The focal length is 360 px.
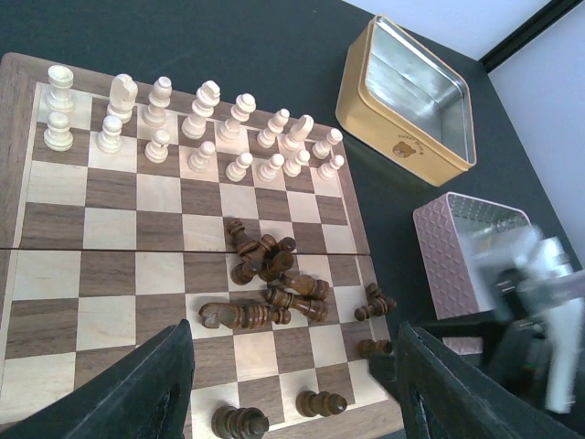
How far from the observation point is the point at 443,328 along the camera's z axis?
24.4 cm

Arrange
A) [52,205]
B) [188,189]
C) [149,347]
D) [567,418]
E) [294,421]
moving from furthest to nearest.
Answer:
1. [188,189]
2. [294,421]
3. [52,205]
4. [567,418]
5. [149,347]

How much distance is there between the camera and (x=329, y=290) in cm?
29.7

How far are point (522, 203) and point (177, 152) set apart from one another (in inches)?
23.19

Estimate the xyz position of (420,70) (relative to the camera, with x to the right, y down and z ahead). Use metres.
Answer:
(0.192, -0.231, 0.542)

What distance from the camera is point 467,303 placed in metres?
0.358

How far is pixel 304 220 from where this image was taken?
0.313 meters

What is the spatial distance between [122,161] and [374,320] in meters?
0.236

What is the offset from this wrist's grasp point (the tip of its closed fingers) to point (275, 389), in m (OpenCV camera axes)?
(-0.013, 0.080, 0.147)

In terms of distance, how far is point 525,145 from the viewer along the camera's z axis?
29.71 inches

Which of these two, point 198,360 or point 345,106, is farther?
point 345,106

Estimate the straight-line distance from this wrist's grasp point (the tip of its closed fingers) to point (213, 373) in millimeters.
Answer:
154

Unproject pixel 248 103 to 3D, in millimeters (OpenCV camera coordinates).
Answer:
(-35, -89, 270)

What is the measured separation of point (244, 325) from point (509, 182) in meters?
0.575

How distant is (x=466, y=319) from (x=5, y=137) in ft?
1.042

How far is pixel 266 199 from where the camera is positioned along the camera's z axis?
0.989 ft

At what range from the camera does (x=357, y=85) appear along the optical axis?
1.339 ft

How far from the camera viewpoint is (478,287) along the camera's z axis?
365mm

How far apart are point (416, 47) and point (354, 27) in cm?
10.6

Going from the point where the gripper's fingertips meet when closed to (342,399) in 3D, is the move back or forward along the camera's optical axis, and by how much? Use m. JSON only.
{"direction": "forward", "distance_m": 0.123}

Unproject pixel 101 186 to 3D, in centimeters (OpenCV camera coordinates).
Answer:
(-12.8, -2.4, 23.7)

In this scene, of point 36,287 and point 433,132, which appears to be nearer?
point 36,287

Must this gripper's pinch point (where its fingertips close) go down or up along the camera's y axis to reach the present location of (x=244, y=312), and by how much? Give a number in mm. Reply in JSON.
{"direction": "down", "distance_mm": 27}

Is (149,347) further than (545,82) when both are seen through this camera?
No

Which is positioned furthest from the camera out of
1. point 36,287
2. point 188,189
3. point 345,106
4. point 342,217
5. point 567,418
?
point 345,106

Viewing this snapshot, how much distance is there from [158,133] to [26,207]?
90 millimetres

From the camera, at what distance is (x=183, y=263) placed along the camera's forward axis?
24.4cm
